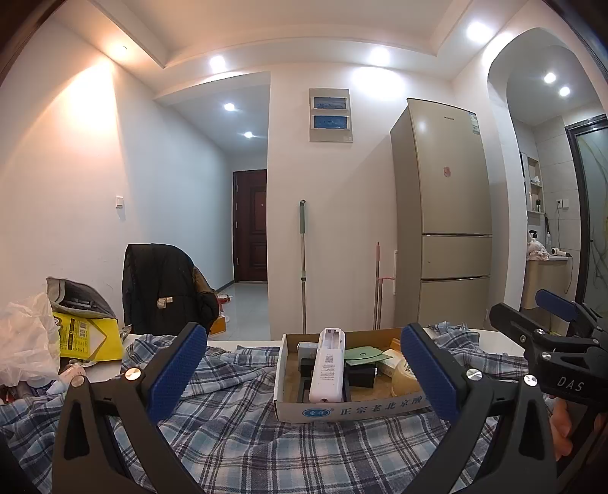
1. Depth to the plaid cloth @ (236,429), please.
0.7 feet
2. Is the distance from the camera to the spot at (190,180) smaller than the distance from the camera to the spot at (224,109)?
no
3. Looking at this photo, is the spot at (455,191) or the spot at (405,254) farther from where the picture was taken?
the spot at (405,254)
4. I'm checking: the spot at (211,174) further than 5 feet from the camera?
yes
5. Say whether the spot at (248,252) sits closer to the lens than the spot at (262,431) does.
no
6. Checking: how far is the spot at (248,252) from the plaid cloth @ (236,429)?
14.0 feet
